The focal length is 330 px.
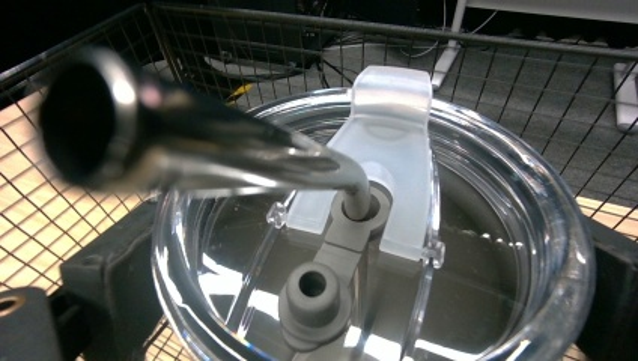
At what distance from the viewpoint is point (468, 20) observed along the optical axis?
166.4 cm

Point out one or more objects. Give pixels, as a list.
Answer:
- grey rubber plug (312, 289)
- bent metal straw (188, 136)

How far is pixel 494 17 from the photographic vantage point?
66.18 inches
